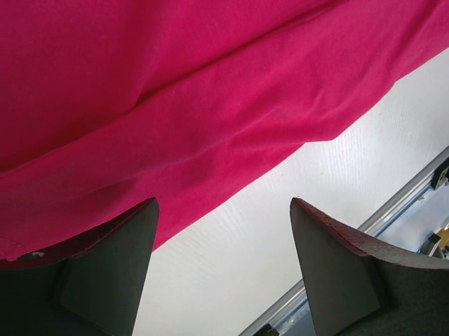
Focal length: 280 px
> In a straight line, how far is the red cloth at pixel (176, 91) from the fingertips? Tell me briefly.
I estimate 6.3 cm.
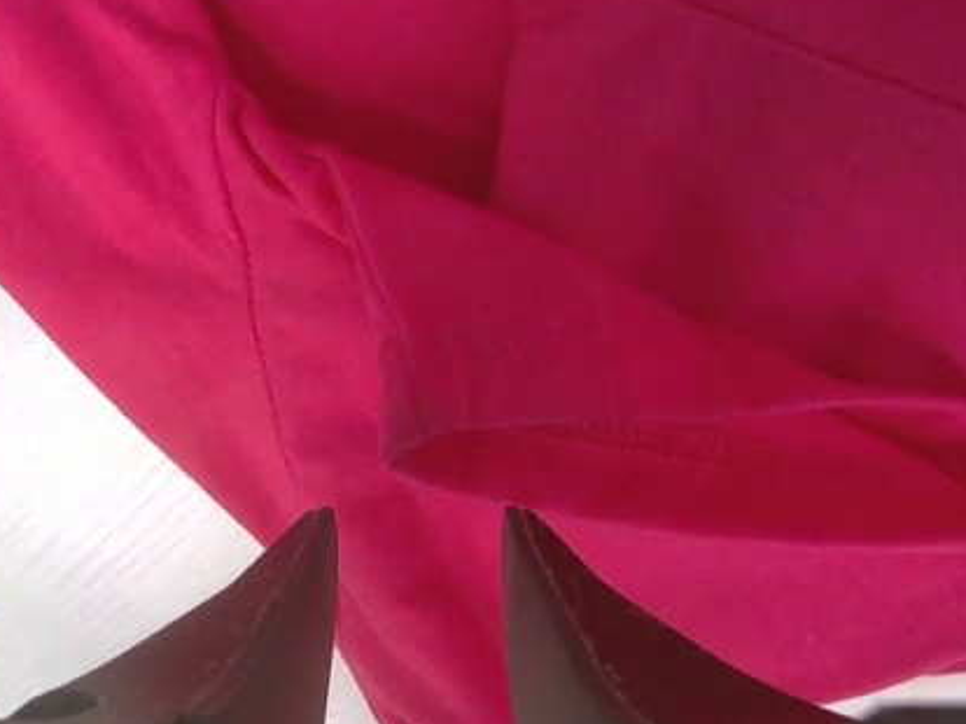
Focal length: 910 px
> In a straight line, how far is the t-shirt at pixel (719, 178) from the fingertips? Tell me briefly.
I estimate 7.5 cm.
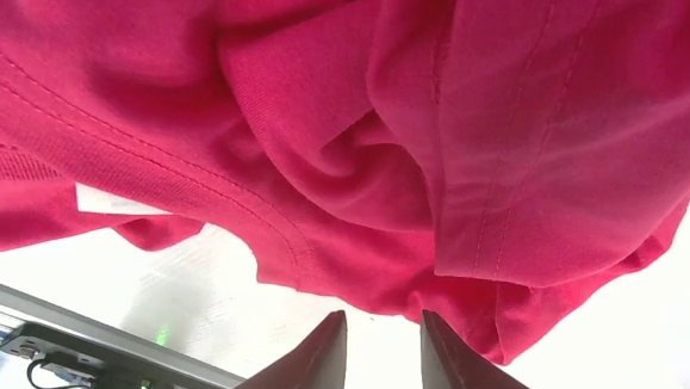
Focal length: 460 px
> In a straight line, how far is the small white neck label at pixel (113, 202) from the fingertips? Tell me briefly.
I estimate 8.5 cm.
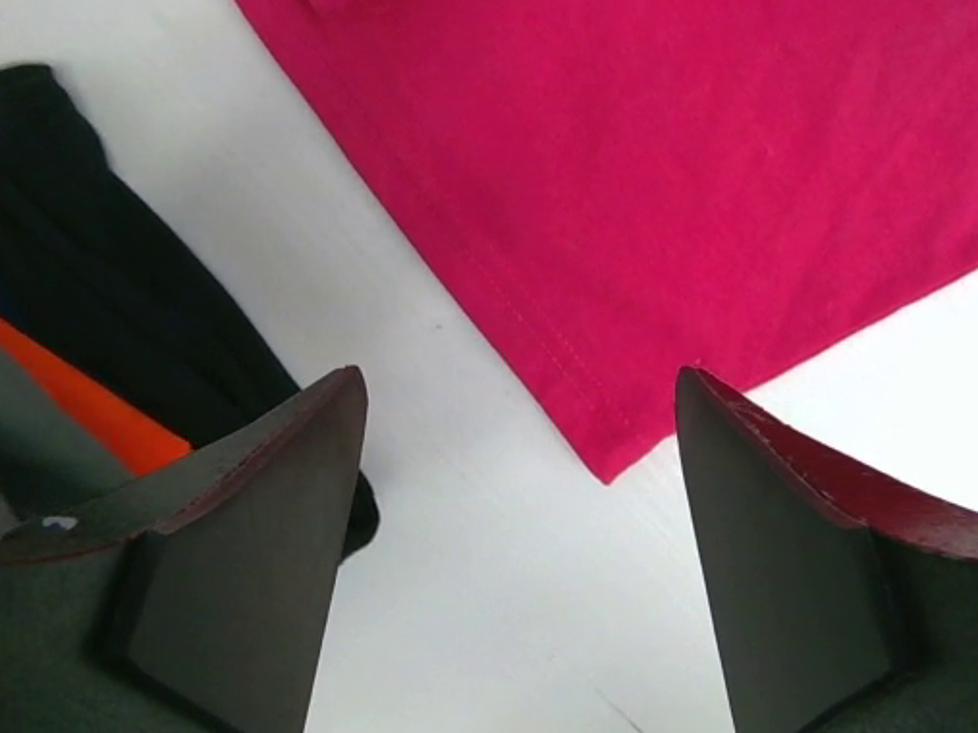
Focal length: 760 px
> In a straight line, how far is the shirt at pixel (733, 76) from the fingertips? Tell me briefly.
I estimate 12.4 cm.
